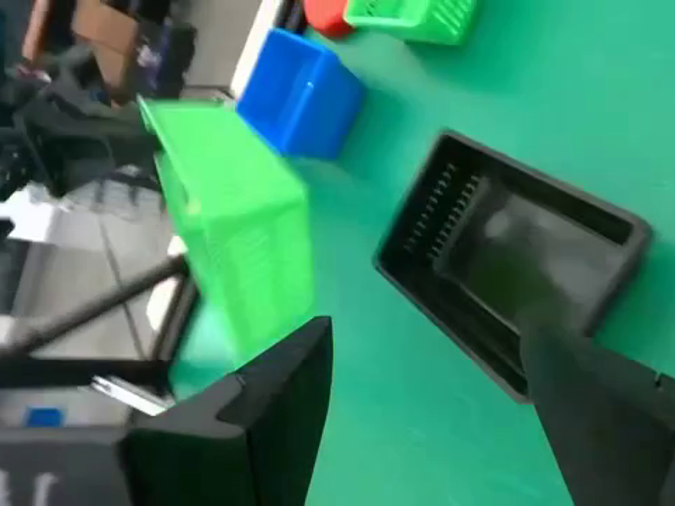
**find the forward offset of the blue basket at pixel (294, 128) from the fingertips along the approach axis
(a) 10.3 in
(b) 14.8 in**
(b) 14.8 in

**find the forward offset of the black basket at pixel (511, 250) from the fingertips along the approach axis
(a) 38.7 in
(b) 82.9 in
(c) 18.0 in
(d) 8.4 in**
(d) 8.4 in

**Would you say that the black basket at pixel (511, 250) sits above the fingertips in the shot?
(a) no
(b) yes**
(b) yes

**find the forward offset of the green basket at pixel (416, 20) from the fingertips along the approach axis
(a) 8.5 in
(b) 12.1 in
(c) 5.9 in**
(b) 12.1 in

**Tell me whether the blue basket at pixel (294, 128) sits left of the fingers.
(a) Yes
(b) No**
(a) Yes

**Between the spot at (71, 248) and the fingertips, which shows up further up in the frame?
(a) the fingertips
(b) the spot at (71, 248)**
(b) the spot at (71, 248)

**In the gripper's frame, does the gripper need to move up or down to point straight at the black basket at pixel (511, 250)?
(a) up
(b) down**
(b) down

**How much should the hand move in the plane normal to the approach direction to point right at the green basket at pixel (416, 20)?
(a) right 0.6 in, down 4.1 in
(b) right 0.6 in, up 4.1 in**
(b) right 0.6 in, up 4.1 in

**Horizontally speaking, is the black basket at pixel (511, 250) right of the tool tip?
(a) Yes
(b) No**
(a) Yes

